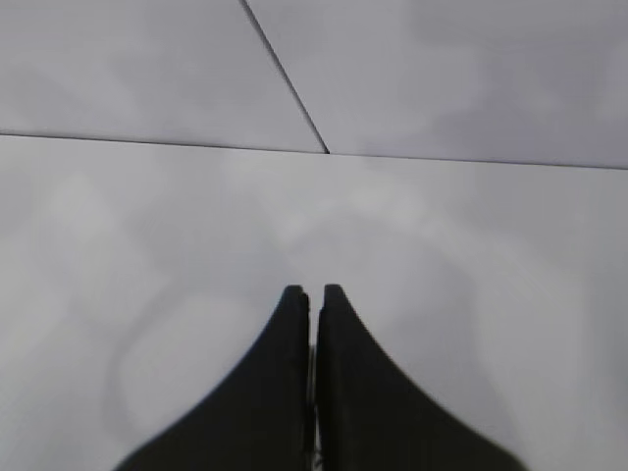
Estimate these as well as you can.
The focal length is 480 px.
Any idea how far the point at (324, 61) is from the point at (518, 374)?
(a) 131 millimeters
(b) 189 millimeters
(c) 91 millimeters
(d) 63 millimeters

(b)

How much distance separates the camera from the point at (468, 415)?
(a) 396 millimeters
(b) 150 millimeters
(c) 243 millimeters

(c)

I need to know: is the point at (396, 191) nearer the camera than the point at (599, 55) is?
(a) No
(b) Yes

(a)

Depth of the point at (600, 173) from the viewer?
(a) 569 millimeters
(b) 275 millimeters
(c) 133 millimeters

(b)

